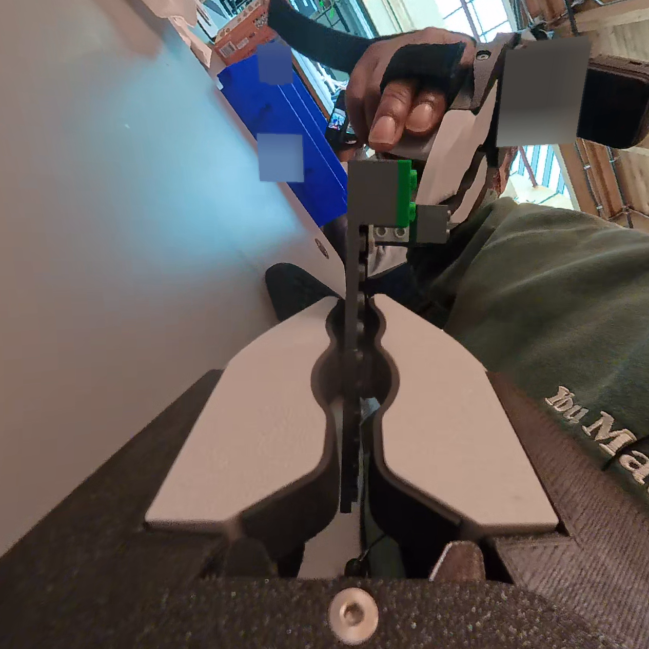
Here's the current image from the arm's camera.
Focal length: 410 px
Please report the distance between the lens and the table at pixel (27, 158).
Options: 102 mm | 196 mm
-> 196 mm
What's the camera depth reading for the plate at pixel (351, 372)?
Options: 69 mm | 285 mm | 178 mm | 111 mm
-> 111 mm
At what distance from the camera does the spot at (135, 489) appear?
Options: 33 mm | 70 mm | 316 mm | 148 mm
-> 70 mm
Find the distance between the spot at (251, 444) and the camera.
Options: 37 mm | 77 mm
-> 77 mm
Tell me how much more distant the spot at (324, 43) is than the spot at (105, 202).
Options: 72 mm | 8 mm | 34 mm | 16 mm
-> 34 mm
